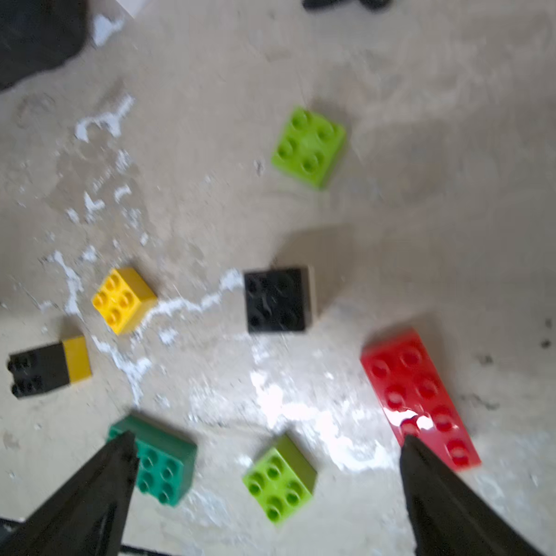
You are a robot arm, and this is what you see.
What is the remaining forward travel for the fingers to reach the lime brick at (280, 479), in cm? Just the number.

5.2

Along the direction of approach, how far does the yellow square brick at (125, 298) lie ahead of the tips, in cm? Just the number.

12.1

Give me the in-plane correction for aiming the gripper at the lime brick at (280, 479). (in cm) Just the number. Use signs: + is left and up.

-1.0, -9.3

Where is the yellow square brick at (125, 298) left-right relative to the gripper fingers, and how far, in cm? Just the number. Count left as positive.

9.4

